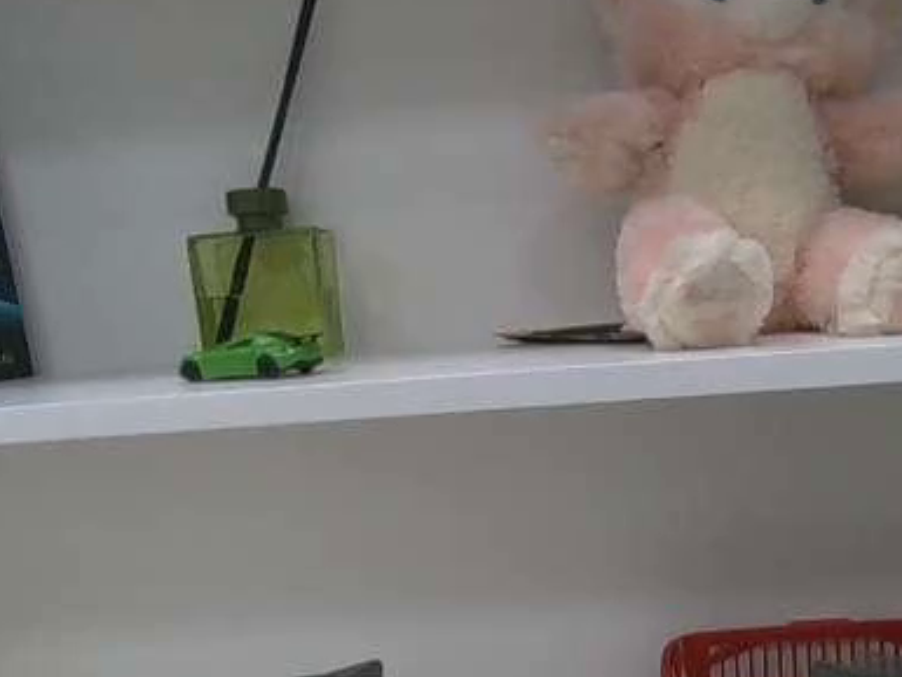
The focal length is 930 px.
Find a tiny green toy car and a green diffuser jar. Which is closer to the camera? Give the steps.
Tiny green toy car: pixel (263, 354), depth ≈ 48.6 cm
Green diffuser jar: pixel (263, 277), depth ≈ 62.7 cm
Depths: 48.6 < 62.7
Closer to the camera: tiny green toy car
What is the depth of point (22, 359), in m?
0.660
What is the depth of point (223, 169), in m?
0.652
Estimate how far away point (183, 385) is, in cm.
49.3
